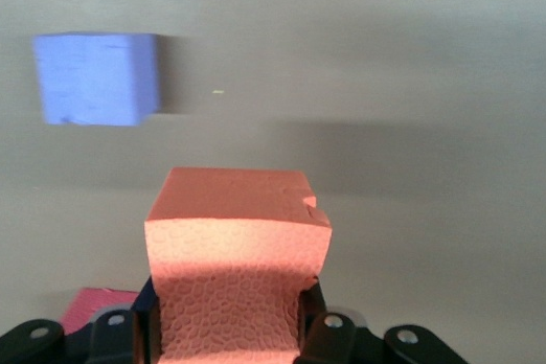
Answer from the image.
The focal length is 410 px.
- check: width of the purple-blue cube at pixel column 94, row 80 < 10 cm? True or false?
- True.
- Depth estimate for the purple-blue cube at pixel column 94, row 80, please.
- 26.1 cm.
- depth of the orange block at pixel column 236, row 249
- 13.1 cm.
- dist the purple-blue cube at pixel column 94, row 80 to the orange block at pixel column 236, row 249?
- 18.1 cm.
